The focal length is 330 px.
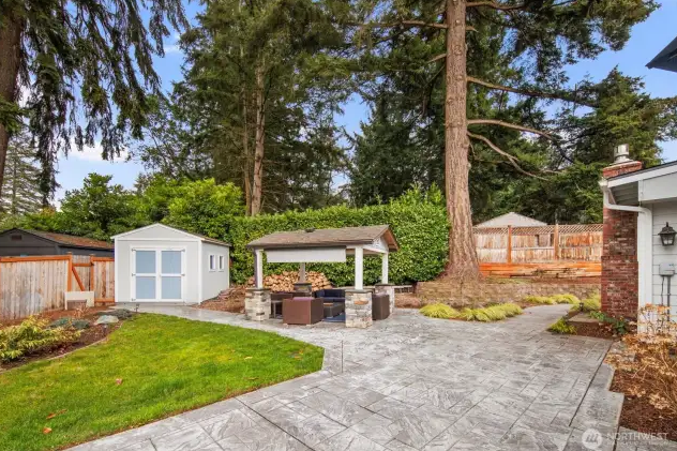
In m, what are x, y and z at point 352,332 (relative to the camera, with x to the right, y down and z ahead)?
(0.29, 2.20, 6.74)

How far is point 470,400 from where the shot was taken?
3445mm

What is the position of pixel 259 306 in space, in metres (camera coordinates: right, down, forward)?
(-2.01, 2.07, 8.36)

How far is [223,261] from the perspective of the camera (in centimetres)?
1302

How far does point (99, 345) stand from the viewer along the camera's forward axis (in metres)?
5.91

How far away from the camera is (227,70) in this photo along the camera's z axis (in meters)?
14.9

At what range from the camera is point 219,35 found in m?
13.7

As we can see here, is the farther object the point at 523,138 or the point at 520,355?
the point at 523,138

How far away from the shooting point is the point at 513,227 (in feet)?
43.7

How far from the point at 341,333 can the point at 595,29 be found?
42.6 feet

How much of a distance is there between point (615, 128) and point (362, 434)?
13668 millimetres

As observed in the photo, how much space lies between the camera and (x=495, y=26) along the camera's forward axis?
1308 cm

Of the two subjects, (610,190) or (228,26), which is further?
(228,26)

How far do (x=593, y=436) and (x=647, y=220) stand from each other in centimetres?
440

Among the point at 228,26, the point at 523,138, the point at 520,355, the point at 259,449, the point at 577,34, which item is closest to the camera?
the point at 259,449

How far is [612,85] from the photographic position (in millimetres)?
11747

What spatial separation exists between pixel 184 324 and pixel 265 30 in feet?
31.8

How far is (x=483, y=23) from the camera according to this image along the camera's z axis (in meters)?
13.0

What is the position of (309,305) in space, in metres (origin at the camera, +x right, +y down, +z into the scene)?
(-0.69, 1.87, 7.63)

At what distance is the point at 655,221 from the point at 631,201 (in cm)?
121

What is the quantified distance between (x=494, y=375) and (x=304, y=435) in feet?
8.84

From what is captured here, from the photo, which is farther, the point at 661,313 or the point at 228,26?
the point at 228,26

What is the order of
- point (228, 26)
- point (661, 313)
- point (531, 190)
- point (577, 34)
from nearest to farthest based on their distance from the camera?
point (661, 313) → point (577, 34) → point (228, 26) → point (531, 190)
